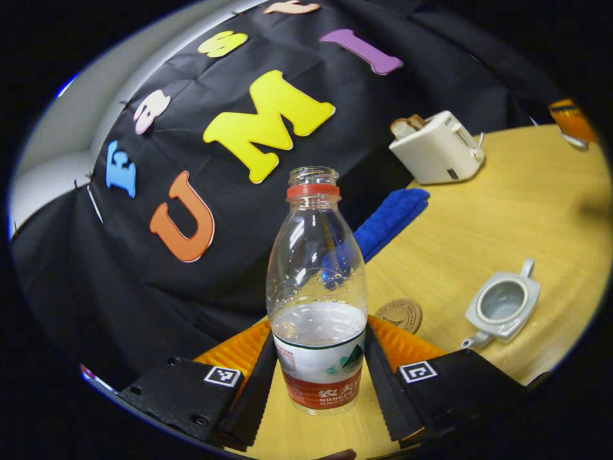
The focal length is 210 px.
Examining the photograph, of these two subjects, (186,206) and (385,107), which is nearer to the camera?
(385,107)

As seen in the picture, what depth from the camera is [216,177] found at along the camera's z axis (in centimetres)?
56.6

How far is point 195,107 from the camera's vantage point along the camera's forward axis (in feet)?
1.64

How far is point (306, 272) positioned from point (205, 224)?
0.60m

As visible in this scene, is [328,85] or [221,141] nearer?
[328,85]

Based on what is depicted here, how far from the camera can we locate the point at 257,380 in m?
0.07

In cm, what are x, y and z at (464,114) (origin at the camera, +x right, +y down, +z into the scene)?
(46.2, -40.1, 36.7)

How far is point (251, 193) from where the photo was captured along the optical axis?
56.5 centimetres

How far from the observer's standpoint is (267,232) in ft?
1.92

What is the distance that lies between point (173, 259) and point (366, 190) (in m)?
0.71

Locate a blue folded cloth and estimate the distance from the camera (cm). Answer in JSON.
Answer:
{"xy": [389, 220], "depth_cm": 49.3}

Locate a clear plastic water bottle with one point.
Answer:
(317, 300)

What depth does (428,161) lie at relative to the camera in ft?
1.22

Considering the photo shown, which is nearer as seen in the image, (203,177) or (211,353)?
(211,353)

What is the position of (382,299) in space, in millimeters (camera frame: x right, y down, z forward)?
(133, 141, 320)

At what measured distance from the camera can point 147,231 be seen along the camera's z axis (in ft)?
2.04

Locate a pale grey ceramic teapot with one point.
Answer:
(501,306)

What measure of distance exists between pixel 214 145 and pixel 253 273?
1.566 ft

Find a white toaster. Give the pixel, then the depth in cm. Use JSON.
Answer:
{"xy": [437, 153], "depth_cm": 32.4}

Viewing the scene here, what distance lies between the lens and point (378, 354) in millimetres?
78

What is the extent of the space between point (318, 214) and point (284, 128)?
0.51 metres

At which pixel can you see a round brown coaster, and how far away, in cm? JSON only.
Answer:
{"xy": [400, 314], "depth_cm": 25.7}
